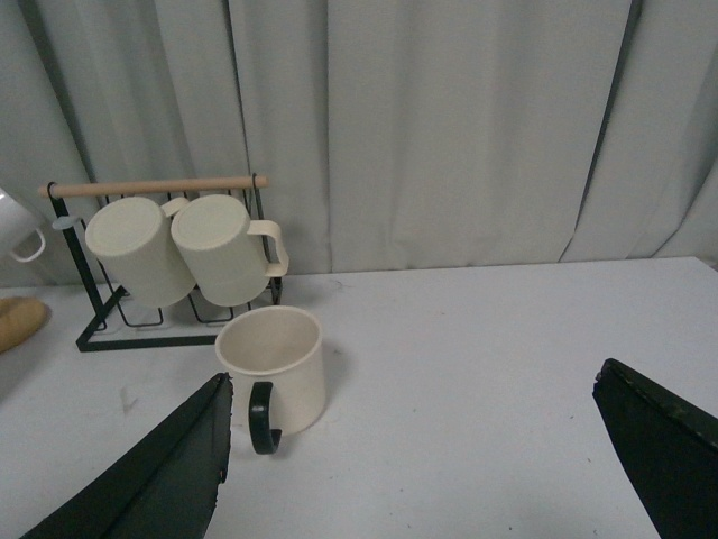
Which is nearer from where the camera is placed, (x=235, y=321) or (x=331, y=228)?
(x=235, y=321)

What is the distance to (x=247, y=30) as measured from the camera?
0.441 metres

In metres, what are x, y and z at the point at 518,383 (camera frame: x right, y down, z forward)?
(0.163, 0.111, 0.456)

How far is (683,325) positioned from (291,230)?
0.500m

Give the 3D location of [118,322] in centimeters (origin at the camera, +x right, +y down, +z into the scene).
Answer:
(-29.8, 5.9, 54.9)

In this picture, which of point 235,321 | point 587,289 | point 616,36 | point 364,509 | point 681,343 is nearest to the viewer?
point 364,509

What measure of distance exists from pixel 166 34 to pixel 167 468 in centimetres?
48.6

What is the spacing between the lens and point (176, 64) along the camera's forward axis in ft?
1.505

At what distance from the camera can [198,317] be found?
530 millimetres

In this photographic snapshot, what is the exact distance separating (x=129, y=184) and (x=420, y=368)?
1.217ft

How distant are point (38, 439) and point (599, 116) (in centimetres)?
67.5

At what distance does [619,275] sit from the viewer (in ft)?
2.070

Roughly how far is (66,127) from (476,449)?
1.823 ft

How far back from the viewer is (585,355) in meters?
0.491

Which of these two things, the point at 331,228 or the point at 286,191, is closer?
the point at 286,191

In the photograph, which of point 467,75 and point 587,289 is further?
point 587,289

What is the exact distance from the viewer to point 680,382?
1.491 ft

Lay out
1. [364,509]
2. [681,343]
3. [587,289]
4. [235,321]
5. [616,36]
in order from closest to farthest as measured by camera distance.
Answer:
1. [364,509]
2. [235,321]
3. [616,36]
4. [681,343]
5. [587,289]

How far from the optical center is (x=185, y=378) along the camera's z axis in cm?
47.3

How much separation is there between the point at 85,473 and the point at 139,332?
189mm

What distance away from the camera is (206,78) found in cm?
46.7

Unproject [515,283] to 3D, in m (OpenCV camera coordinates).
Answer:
(0.216, 0.012, 0.619)

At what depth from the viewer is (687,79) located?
49.0 cm
